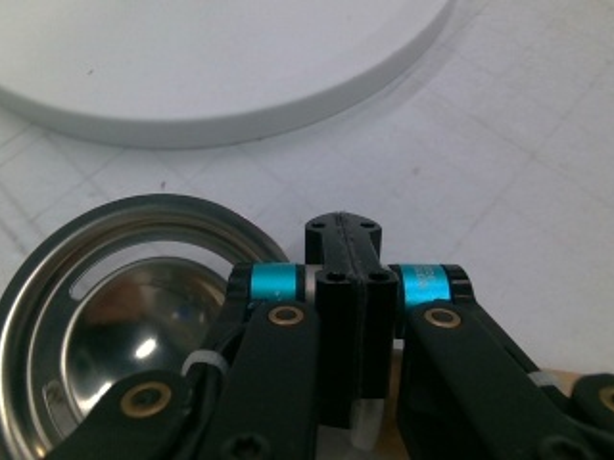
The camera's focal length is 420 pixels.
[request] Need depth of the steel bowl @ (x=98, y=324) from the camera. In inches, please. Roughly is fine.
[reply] approx. 3 inches
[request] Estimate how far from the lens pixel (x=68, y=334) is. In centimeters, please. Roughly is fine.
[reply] approx. 8 centimeters
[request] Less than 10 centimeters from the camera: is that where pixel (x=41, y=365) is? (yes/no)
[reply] yes
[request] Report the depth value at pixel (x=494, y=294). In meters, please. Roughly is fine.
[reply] approx. 0.11 meters
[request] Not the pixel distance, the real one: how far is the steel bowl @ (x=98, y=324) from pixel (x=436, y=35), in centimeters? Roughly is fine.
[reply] approx. 14 centimeters
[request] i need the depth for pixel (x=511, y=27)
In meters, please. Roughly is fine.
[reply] approx. 0.15 meters
